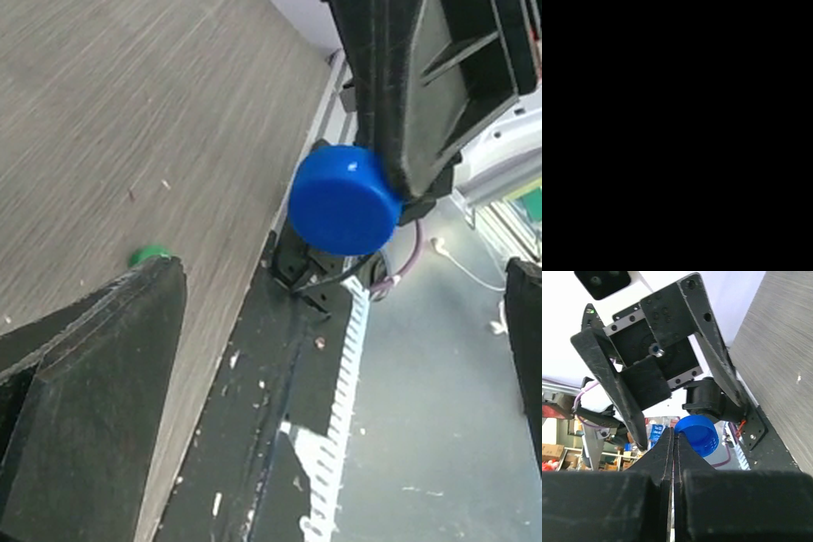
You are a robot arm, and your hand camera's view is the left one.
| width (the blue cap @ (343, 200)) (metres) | 0.029 |
